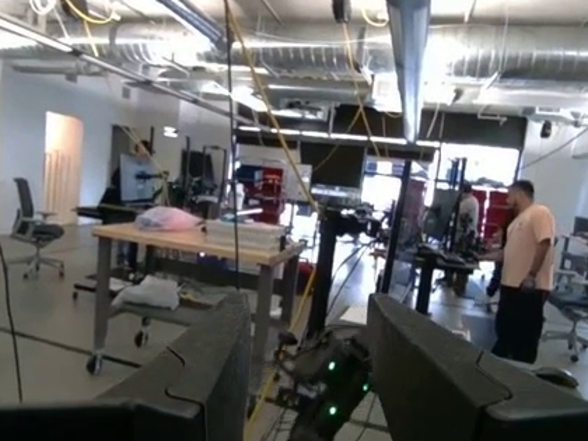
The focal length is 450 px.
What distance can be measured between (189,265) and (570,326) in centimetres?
340.2

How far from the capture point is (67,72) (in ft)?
16.661

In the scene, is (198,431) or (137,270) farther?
(137,270)

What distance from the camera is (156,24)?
4.442 meters

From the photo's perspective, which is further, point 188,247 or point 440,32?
point 440,32

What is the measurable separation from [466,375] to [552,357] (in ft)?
14.008

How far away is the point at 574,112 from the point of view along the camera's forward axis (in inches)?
193.37

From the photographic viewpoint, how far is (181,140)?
5.415 meters

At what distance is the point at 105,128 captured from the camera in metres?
5.371

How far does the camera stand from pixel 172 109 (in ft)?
18.056

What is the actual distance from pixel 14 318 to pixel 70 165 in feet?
7.313

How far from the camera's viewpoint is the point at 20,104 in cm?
510.7

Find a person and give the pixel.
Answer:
(520, 266)

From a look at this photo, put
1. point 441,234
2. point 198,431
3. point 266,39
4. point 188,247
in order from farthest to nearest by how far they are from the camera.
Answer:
point 266,39 → point 441,234 → point 188,247 → point 198,431

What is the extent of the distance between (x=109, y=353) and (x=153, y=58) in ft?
9.538

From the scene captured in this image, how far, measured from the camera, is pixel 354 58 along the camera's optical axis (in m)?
4.319

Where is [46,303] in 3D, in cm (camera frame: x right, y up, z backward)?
(-230.1, -76.9, -409.0)

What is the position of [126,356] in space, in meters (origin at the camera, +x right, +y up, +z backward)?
(-1.243, -1.009, -3.279)
